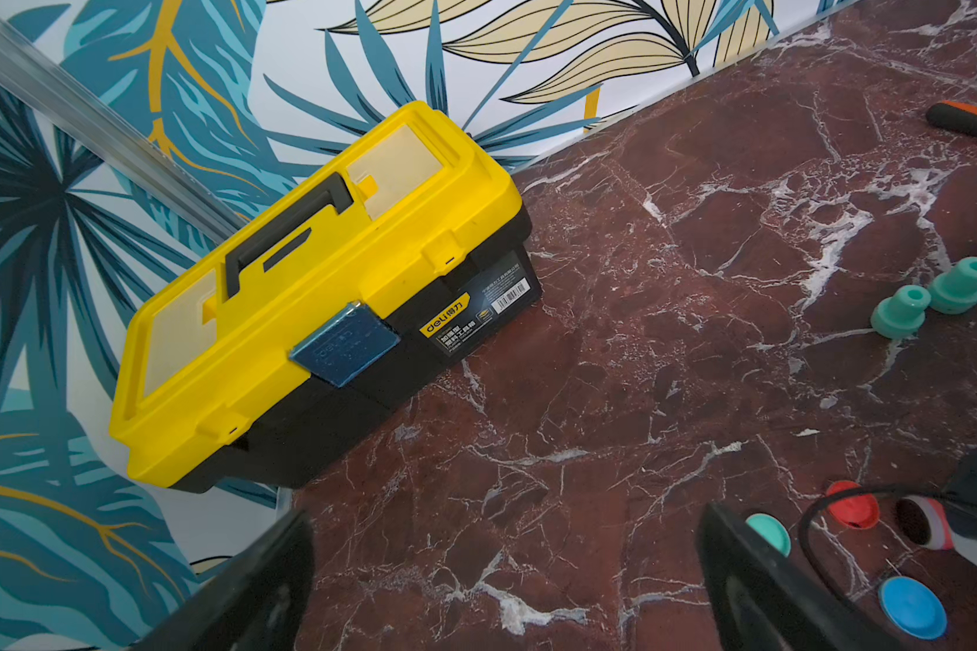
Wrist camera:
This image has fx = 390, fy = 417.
What is the maximum extent of the yellow toolbox, in inches?
13.8 inches

Camera-to-yellow toolbox range, in inches?
11.7 inches

What's the distance to the red cap at 855,511 from the camera position, in inches?
10.0 inches

I want to know how far the yellow toolbox at 372,277 is from the red cap at 855,511. [inches]
14.2 inches

